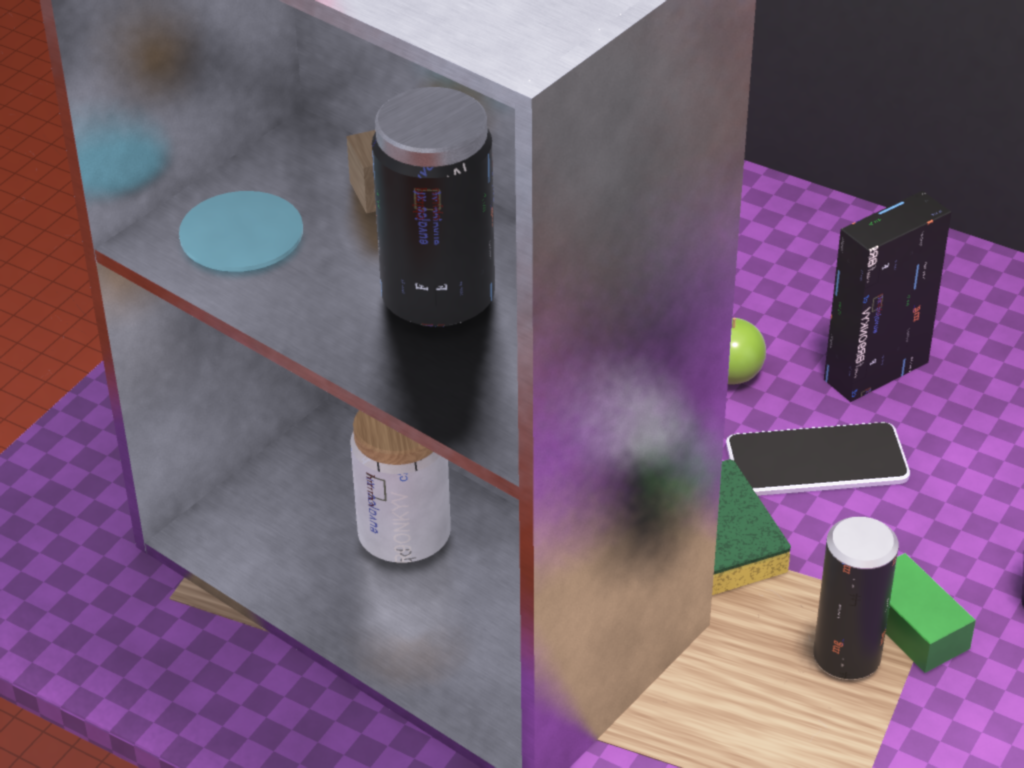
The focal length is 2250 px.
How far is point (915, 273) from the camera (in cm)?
192.4
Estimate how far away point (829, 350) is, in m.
1.975
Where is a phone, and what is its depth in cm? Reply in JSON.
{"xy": [819, 458], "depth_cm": 191.7}
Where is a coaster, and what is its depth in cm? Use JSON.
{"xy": [241, 231], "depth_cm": 164.4}
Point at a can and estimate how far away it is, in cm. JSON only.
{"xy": [855, 597], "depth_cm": 167.6}
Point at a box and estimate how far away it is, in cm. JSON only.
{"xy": [926, 618], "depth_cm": 174.3}
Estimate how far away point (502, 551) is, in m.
1.832
